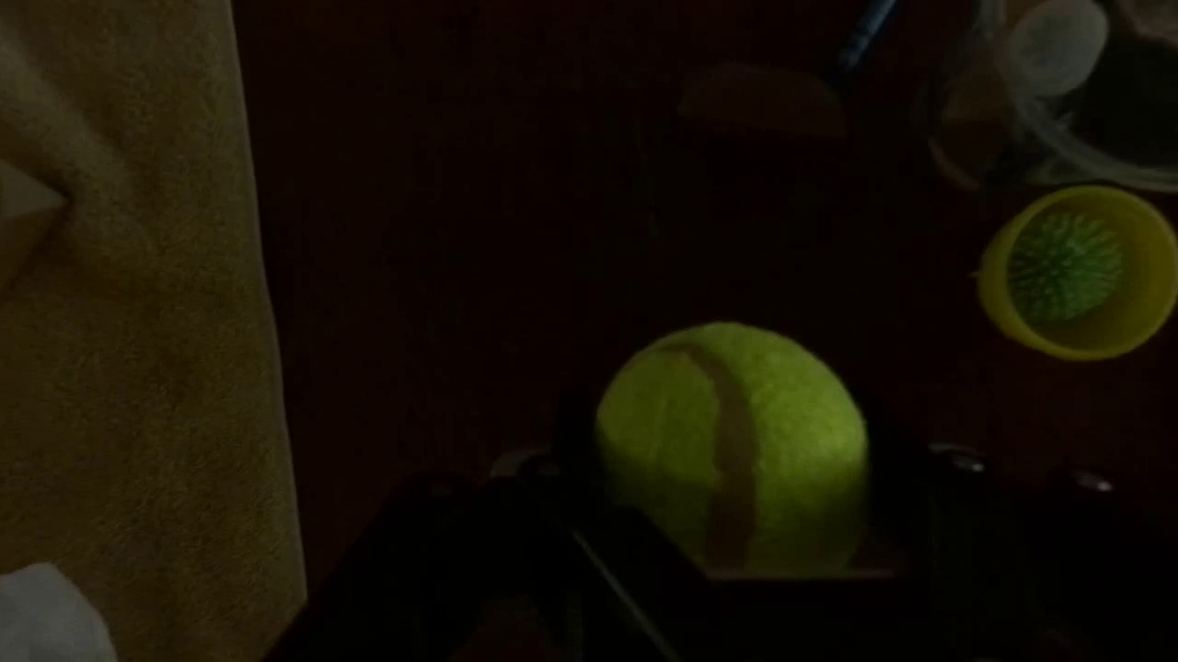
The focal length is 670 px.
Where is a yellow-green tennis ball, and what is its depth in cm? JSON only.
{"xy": [730, 421], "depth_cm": 12.7}
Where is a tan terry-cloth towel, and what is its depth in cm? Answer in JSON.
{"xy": [149, 488], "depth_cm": 28.2}
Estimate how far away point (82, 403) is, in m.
0.286
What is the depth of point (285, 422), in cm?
28.8
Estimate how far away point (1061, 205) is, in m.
0.234
